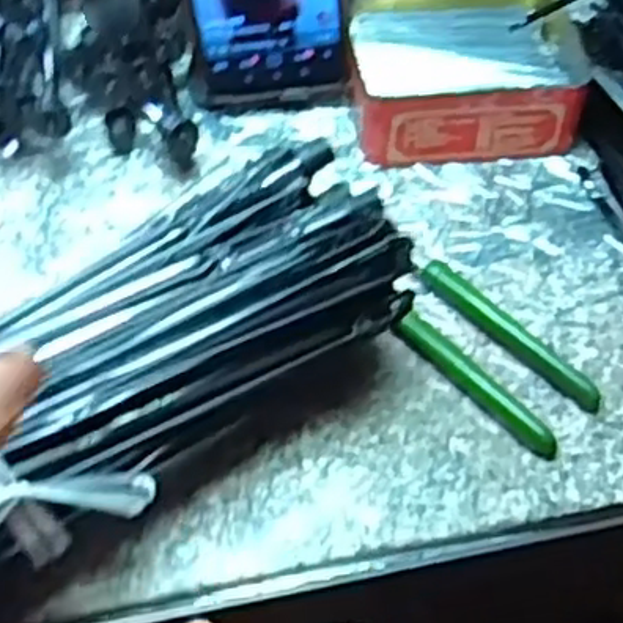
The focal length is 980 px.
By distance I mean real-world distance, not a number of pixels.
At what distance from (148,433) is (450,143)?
0.775 feet

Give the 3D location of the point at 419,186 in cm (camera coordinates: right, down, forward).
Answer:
(5.7, -6.6, 51.0)

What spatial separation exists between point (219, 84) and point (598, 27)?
20.8 centimetres

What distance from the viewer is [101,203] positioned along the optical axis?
0.499 meters

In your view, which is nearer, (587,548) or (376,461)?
(376,461)

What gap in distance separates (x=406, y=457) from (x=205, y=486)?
85 mm

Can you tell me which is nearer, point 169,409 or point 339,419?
point 169,409

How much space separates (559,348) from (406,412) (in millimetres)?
82

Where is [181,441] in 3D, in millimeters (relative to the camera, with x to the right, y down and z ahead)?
(-47, 47, 368)

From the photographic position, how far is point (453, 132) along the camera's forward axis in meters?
0.498

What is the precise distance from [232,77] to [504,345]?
20.2 cm

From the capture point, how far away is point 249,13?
19.57 inches

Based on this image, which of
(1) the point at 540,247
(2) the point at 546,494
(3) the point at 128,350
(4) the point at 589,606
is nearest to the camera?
(3) the point at 128,350

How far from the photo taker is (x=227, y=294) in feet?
1.188

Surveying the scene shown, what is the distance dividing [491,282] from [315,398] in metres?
0.105

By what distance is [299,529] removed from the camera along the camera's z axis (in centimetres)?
40.1

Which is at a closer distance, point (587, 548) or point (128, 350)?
point (128, 350)

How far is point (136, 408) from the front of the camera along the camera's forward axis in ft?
1.145

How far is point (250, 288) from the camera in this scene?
1.195 feet

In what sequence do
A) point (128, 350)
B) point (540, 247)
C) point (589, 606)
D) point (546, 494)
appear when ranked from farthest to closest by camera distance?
1. point (589, 606)
2. point (540, 247)
3. point (546, 494)
4. point (128, 350)

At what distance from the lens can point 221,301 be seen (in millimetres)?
361

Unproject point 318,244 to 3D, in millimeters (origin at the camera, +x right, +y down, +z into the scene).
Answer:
(3, -26, 376)

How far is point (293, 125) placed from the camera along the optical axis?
1.736 ft
